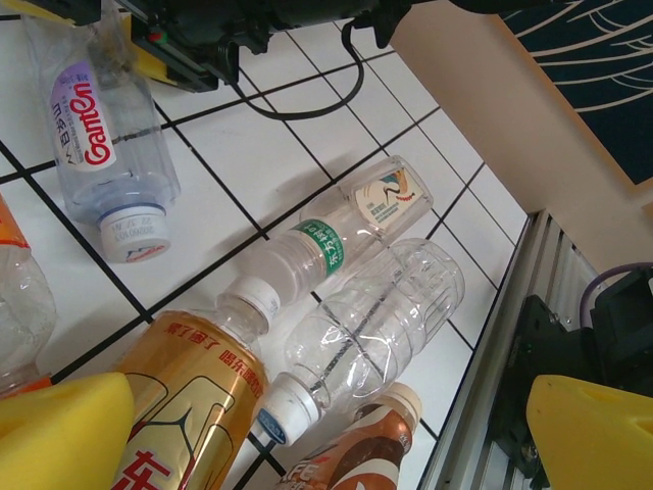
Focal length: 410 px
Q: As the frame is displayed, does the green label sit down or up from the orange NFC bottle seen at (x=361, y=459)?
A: up
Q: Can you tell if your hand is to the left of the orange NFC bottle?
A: Yep
